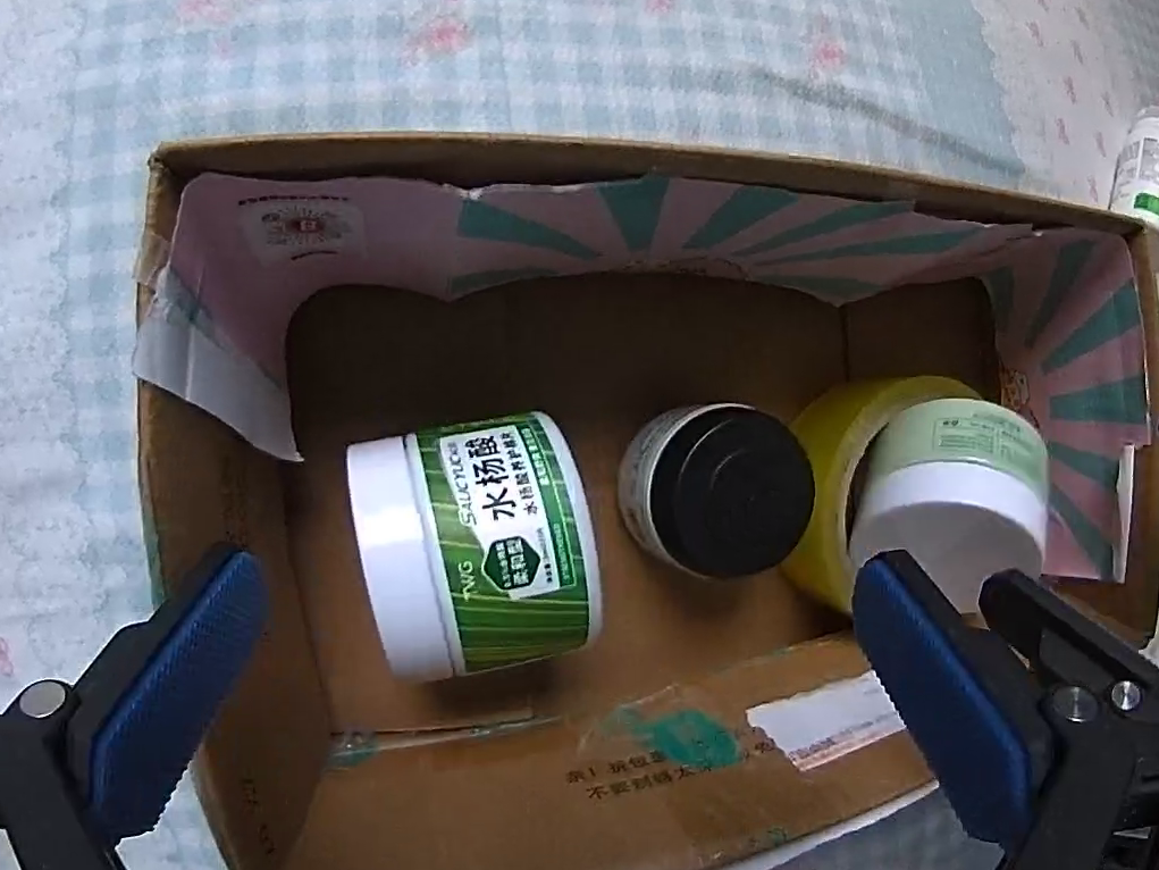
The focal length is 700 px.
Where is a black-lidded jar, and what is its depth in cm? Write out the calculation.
Position in the image: (722, 507)
Endpoints: (716, 403), (716, 578)
Span in the image = 578 - 403 = 175 px
Actual span ≈ 5.1 cm
Distance = focal length · actual span / span in the image = 700 · 5.1 / 175 = 20.4 cm
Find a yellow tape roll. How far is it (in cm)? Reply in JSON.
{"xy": [824, 478], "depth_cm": 21.2}
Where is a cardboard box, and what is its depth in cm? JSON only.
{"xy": [450, 842], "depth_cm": 14.1}
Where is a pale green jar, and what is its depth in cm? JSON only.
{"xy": [955, 495], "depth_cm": 17.5}
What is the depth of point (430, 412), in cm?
21.4
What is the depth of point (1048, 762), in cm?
5.5
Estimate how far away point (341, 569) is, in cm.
20.3
